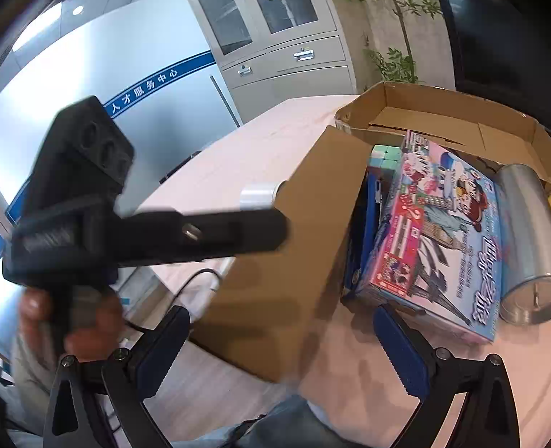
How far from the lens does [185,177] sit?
63.4cm

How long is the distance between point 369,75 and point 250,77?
28.65 inches

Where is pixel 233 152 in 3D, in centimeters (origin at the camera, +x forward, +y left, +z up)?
(62.7, 12.3, 21.1)

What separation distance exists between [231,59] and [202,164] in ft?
3.440

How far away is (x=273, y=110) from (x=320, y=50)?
0.432 meters

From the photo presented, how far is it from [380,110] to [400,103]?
77 millimetres

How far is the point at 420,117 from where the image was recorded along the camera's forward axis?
0.470m

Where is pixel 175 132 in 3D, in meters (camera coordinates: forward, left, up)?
(1.622, 0.832, 0.775)

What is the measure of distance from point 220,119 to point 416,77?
5.280 feet

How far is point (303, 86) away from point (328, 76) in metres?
0.168

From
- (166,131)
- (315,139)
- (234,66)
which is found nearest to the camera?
(315,139)

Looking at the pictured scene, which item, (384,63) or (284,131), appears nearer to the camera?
(284,131)

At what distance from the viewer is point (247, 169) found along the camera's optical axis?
516mm

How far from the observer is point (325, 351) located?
0.197 metres

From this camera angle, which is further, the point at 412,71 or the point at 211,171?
the point at 412,71

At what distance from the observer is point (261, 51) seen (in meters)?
0.994

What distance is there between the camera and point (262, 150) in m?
0.573

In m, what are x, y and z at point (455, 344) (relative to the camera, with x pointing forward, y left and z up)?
(0.143, -0.182, -0.117)

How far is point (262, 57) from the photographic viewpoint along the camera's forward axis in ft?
3.375

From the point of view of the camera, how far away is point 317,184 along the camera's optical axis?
0.696ft

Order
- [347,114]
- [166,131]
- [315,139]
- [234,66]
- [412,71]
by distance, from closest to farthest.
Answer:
[347,114] → [315,139] → [412,71] → [234,66] → [166,131]

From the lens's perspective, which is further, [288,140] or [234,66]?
[234,66]

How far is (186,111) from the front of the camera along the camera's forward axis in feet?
5.254
